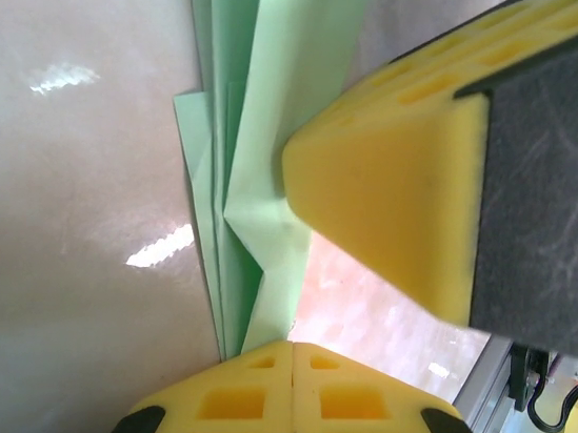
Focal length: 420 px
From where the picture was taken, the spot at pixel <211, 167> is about seventy-two millimetres away.
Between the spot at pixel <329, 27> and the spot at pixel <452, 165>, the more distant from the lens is the spot at pixel <329, 27>.
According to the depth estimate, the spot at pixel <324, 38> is eighty-three millimetres from the camera.
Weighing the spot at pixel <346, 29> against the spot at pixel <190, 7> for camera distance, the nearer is the spot at pixel <190, 7>.
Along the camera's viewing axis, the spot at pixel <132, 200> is sixty-three millimetres out.
